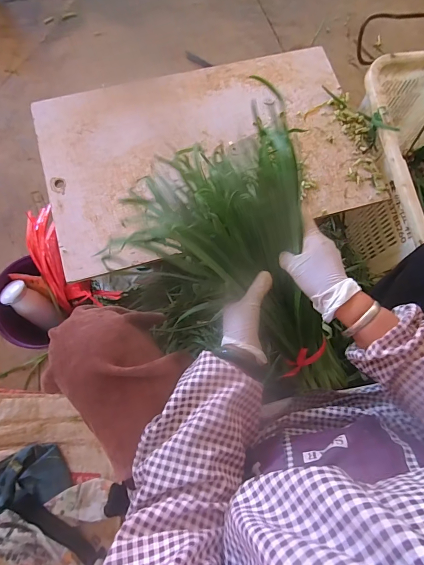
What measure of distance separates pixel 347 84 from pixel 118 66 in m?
0.797

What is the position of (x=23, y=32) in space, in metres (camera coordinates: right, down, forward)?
(-0.671, -0.888, 1.194)

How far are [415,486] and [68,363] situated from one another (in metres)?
0.361

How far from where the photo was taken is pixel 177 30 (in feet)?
3.747

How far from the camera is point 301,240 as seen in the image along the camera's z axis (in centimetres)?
44.7

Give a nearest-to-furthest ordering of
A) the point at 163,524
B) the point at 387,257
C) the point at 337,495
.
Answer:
the point at 337,495 < the point at 163,524 < the point at 387,257

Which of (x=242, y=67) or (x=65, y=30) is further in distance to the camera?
(x=65, y=30)

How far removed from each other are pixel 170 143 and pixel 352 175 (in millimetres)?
387

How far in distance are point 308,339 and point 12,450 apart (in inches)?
30.57

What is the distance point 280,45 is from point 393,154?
776 millimetres

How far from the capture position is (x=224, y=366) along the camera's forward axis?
40.1 centimetres

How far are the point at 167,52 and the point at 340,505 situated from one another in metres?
1.303

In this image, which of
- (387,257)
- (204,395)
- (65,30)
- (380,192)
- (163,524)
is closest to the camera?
(163,524)

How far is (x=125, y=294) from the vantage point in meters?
0.892

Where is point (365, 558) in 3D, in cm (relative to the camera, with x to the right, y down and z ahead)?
(9.6, 17.2, 21.0)

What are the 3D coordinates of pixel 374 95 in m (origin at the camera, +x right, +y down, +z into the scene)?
(0.341, -0.393, 0.705)

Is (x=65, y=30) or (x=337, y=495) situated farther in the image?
(x=65, y=30)

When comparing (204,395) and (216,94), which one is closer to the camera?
(204,395)

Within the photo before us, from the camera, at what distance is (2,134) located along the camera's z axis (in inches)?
41.54

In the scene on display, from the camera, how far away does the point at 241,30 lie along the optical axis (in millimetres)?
1178

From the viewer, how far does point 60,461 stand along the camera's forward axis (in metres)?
0.803

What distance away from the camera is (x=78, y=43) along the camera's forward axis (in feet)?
3.776

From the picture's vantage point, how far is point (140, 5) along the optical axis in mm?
1175
